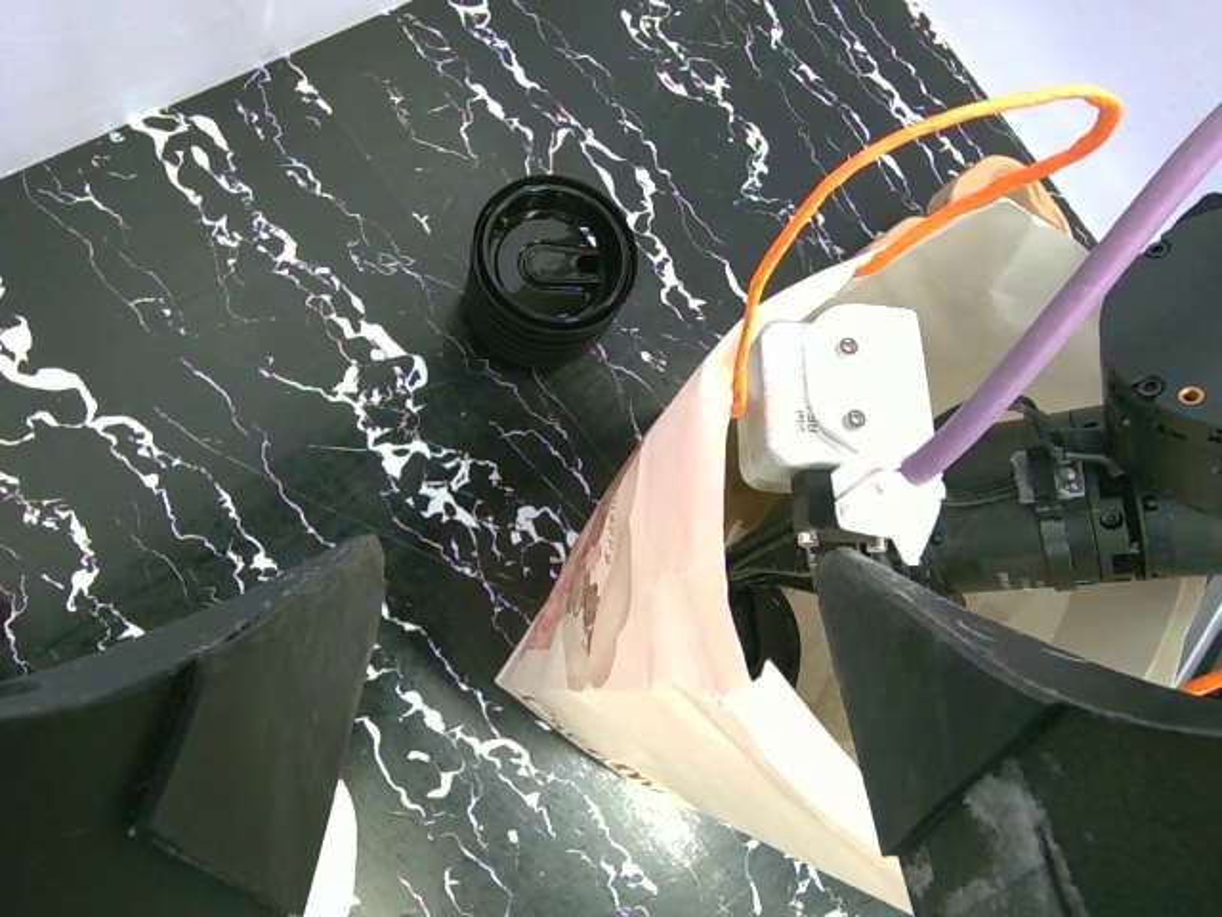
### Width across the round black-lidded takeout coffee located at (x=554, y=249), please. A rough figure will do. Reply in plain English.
9 cm wide.

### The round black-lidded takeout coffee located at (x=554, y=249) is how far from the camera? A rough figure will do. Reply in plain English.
Roughly 42 cm.

